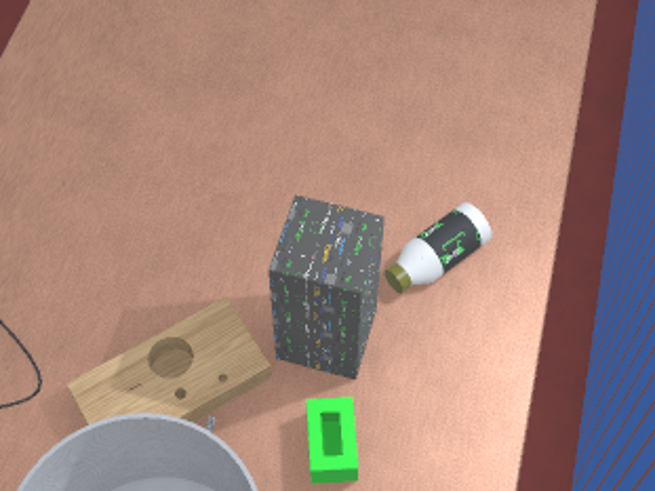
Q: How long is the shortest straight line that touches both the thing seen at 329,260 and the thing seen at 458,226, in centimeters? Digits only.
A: 2.7
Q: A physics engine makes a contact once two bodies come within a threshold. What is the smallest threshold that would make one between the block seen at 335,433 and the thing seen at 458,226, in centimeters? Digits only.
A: 13.3
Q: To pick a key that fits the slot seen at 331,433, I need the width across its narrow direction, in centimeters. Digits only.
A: 1.9
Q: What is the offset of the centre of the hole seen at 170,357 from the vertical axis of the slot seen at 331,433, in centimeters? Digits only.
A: 18.1
